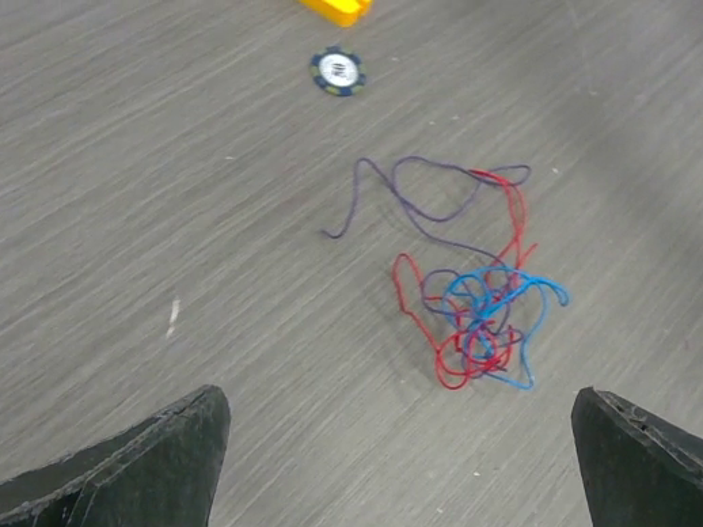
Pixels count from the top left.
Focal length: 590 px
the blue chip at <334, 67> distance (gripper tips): 35 centimetres.
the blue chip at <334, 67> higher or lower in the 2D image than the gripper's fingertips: Higher.
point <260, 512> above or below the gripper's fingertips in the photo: Below.
